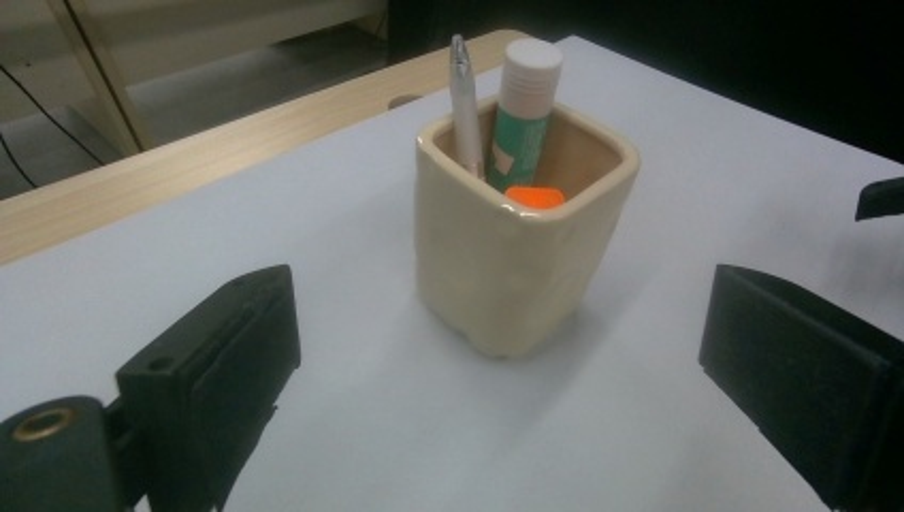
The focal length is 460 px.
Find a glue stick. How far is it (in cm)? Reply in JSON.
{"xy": [531, 69], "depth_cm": 19.3}
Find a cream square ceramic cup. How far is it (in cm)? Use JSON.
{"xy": [510, 257], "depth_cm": 18.6}
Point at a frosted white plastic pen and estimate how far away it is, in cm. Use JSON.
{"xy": [470, 148], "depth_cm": 21.8}
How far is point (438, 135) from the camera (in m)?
0.207
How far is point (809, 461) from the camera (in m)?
0.071
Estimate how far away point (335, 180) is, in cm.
34.8
